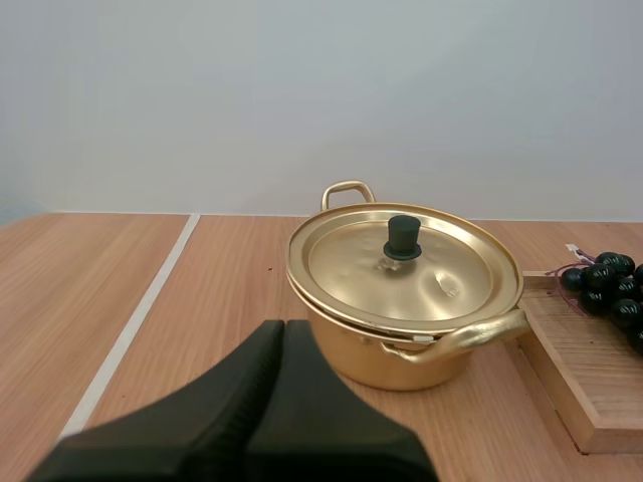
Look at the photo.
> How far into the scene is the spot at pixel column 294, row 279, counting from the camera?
26.3 centimeters
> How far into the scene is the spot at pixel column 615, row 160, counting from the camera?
46.5 centimeters
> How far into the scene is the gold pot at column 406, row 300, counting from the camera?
24.6 centimeters
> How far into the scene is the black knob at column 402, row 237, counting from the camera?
27.5 centimeters
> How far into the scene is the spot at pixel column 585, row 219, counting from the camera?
50.5 centimeters
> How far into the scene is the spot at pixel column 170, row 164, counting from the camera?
46.2 centimeters
